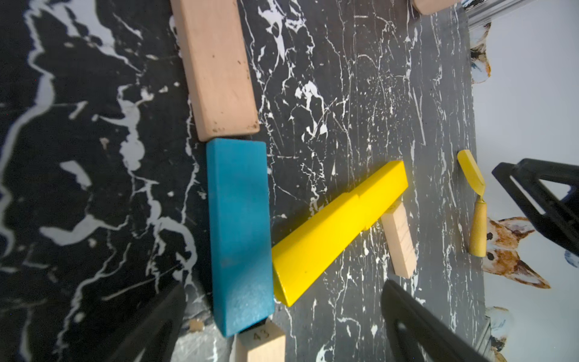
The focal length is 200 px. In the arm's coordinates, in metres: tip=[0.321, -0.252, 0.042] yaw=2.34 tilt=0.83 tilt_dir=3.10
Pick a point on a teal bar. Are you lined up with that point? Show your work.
Teal bar: at (239, 235)
Spot straight below the gripper: (264, 279)
Gap right in the picture ≈ -0.014 m
Gap up in the picture ≈ 0.023 m
Picture right, in the arm's axes = (cos(yaw), sin(yaw)) = (cos(2.34), sin(2.34)) = (-0.696, 0.718)
Picture up, in the arm's axes = (-sin(yaw), cos(yaw)) = (-0.718, -0.696)
Move = gap right * picture right + gap up * picture up = -0.014 * (-0.696, 0.718) + 0.023 * (-0.718, -0.696) = (-0.007, -0.026) m
New position = tip + move = (0.321, -0.252) + (-0.007, -0.026) = (0.314, -0.278) m
Distance to move = sqrt((-0.007)^2 + (-0.026)^2) = 0.027 m
Lined up (within 0.02 m)? 0.027 >= 0.02, so no
